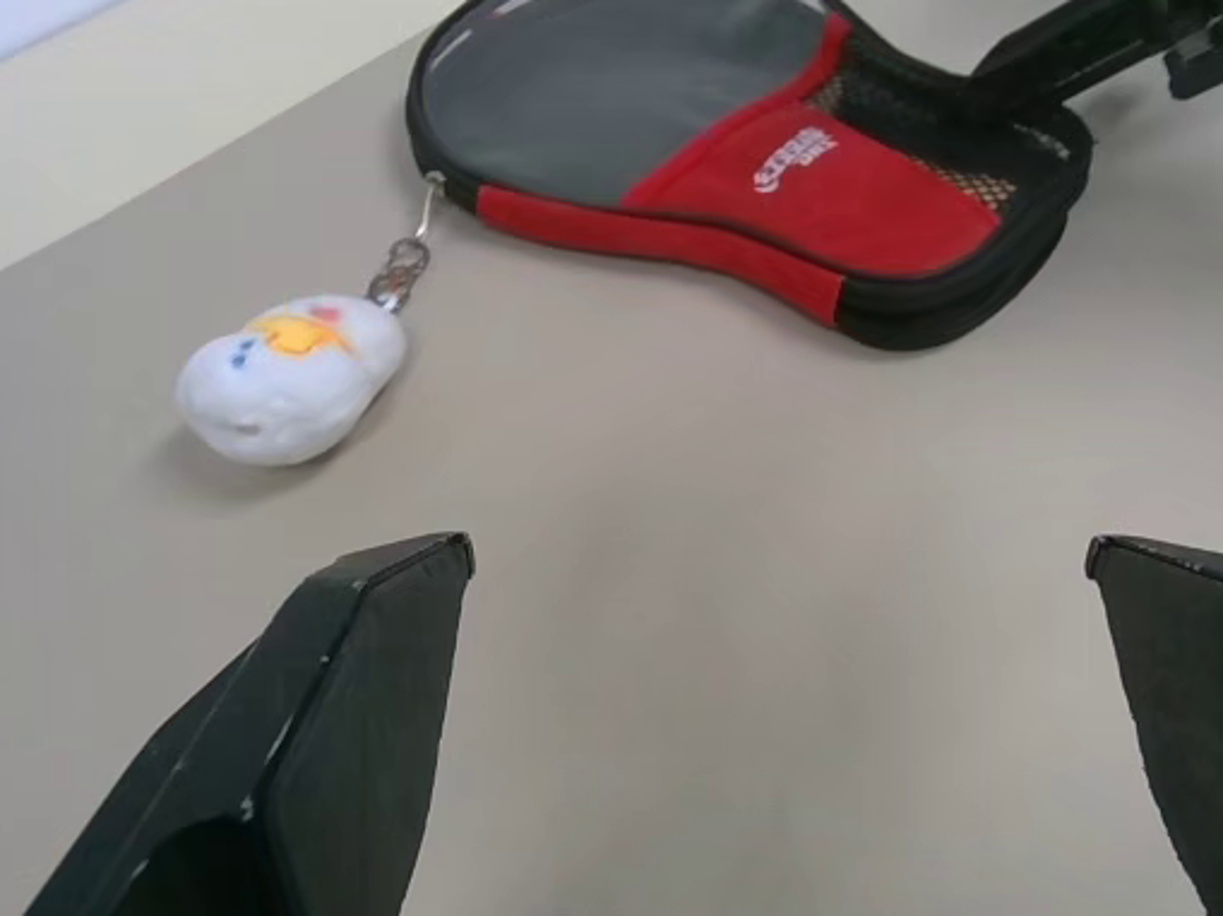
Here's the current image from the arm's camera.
**Question:** the white plush charm, width
A: 6.9 cm B: 4.6 cm C: 3.0 cm
**Answer:** B

**Question:** Could you estimate how far the white plush charm is from the camera?
A: 27.2 cm B: 248.5 cm C: 118.9 cm D: 56.9 cm
**Answer:** A

**Question:** What's the span of the white plush charm along its longest direction?
A: 4.5 cm B: 15.3 cm C: 10.2 cm D: 6.8 cm
**Answer:** D

